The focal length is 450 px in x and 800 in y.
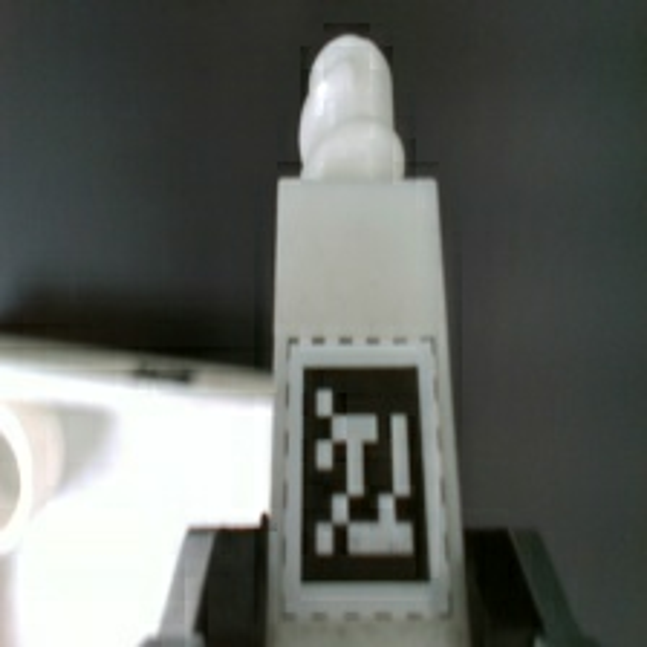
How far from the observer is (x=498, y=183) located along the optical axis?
0.21 meters

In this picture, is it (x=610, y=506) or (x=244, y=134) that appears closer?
(x=244, y=134)

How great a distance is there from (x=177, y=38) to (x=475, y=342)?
0.493 ft

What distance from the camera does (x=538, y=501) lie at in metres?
0.21

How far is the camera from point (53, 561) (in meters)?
0.19

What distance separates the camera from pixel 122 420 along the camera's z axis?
194 mm

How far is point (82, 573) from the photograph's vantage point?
0.20 metres

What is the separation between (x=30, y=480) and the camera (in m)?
0.16

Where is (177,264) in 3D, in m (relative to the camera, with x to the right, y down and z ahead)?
(-0.064, -0.013, 0.195)

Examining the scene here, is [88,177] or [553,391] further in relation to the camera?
[553,391]

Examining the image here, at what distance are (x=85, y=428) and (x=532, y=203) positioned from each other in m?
0.20

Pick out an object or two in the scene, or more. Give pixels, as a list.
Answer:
- leg (359,319)

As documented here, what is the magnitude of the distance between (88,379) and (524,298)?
183 mm

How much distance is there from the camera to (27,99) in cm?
18.8

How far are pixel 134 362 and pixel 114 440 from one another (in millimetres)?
24

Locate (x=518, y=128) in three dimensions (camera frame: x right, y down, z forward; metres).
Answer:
(0.086, -0.049, 0.208)

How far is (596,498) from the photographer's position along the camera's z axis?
0.22 meters
